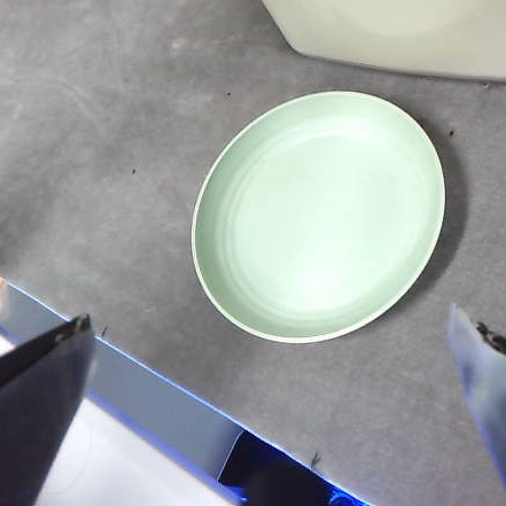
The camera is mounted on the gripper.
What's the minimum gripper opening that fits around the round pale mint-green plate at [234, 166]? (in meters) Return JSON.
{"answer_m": 0.195}
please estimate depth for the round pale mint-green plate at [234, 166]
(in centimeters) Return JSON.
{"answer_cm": 42.8}
